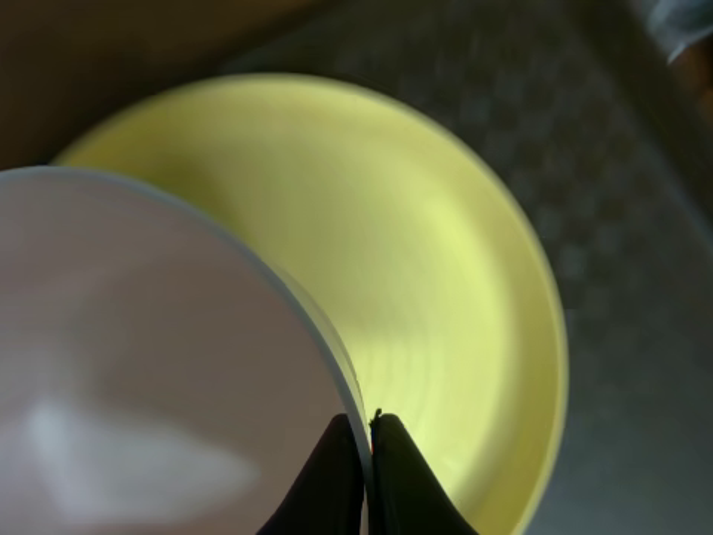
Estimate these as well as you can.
Has point 259,161 got more than 26 cm of space between it and the camera?
Options: No | Yes
Answer:
No
What is the Euclidean distance between point 238,88 and point 502,422?
Options: 15.1 cm | 30.3 cm
Answer:
15.1 cm
How far is point 502,422 from where the picture was taken?
Options: 63.8 cm | 33.4 cm | 122.0 cm | 17.4 cm
Answer:
17.4 cm
Please tell me the depth of point 282,140 as seen from the camera.
Options: 17.3 cm | 10.8 cm
Answer:
17.3 cm
depth from camera for point 238,88
Options: 28.2 cm | 16.5 cm
Answer:
16.5 cm
How far is point 184,104 from where the picture was taken?
Options: 32.3 cm | 63.2 cm | 8.5 cm | 16.5 cm
Answer:
16.5 cm
